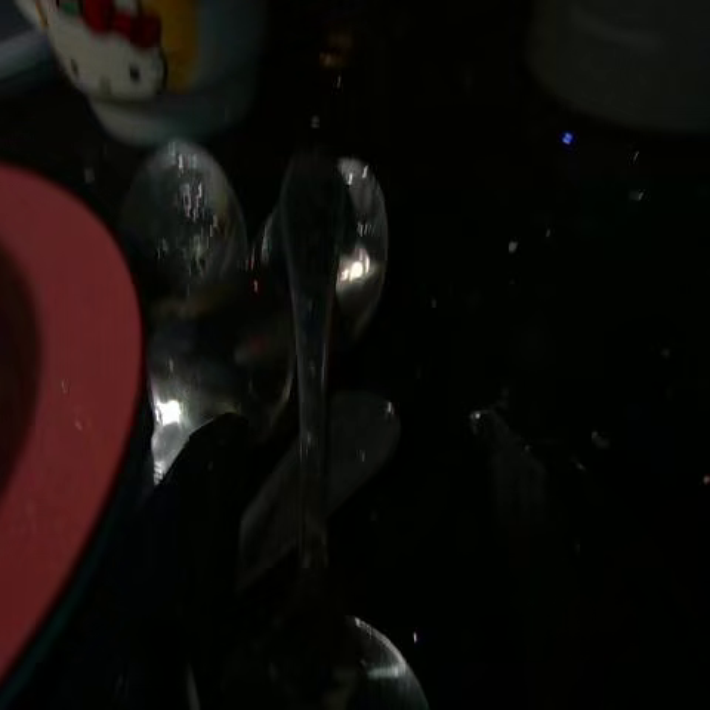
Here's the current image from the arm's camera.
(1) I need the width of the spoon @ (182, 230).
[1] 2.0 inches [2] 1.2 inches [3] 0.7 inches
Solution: 2
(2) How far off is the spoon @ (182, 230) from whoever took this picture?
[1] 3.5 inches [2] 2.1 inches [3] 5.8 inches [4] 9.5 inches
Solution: 3
